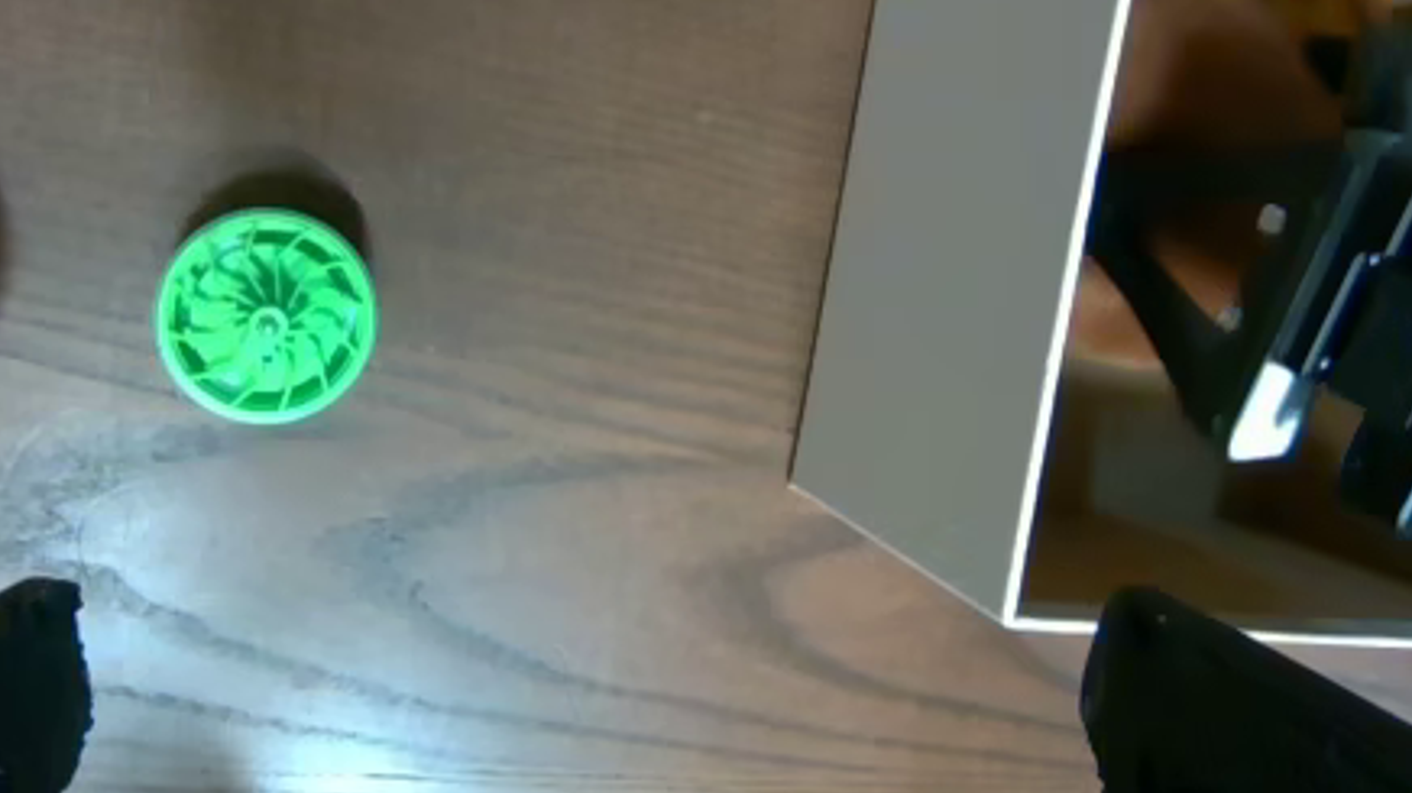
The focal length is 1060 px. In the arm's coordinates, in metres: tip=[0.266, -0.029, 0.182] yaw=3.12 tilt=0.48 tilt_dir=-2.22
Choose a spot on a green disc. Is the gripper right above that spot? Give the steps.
Green disc: pixel (263, 305)
Where the gripper would land: (364, 356)
Offset right in the picture ≈ -0.023 m
Offset up in the picture ≈ 0.013 m
Picture right, in the arm's axes = (cos(yaw), sin(yaw)) = (cos(3.12), sin(3.12)) = (-1.000, 0.022)
Picture up, in the arm's axes = (-sin(yaw), cos(yaw)) = (-0.022, -1.000)
Move = offset right × picture right + offset up × picture up = -0.023 × (-1.000, 0.022) + 0.013 × (-0.022, -1.000) = (0.023, -0.014) m
New position = tip + move = (0.266, -0.029) + (0.023, -0.014) = (0.289, -0.043) m
Distance to move = √(0.023² + (-0.014)²) = 0.027 m
Lined up (within 0.02 m)? 0.027 ≥ 0.02, so no
